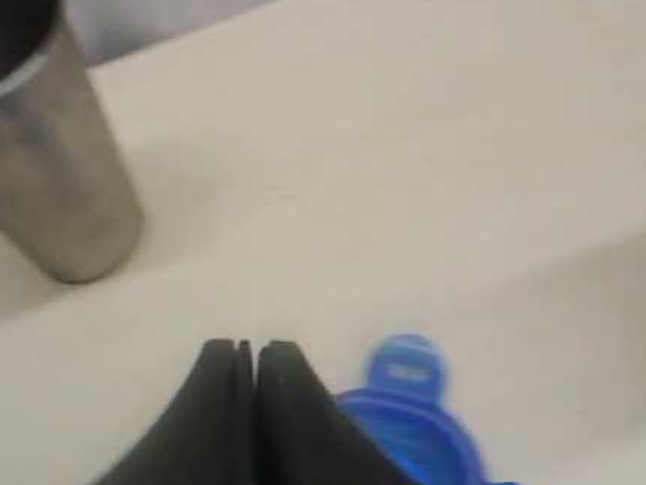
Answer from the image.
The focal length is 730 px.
**Question:** At what distance from the camera does the lid at (x=405, y=370) appear? Give it in m. Number only.
**Answer:** 0.319

**Question:** From the camera, how far is pixel (x=428, y=389)? Give it in m. Number only.
**Answer:** 0.313

**Question:** How far is pixel (x=256, y=12) from where the picture was taken? Give it in m. Number only.
**Answer:** 0.479

**Question:** How far is pixel (x=39, y=211) from where the picture was taken? Give it in m. Number only.
**Answer:** 0.313

**Question:** Tell me which of pixel (x=62, y=482) and pixel (x=223, y=145) sits nearer to the lens.
**Answer:** pixel (x=62, y=482)

**Question:** The lid at (x=405, y=370) is how far from pixel (x=428, y=389)? Give it in m. Number only.
**Answer:** 0.013

**Question:** I'm wondering how far pixel (x=183, y=195) is from pixel (x=108, y=78). Give it in m. Number only.
**Answer:** 0.121

**Question:** Between pixel (x=256, y=12) and pixel (x=223, y=145), what's the distance? Give it in m. Number only.
**Answer:** 0.115

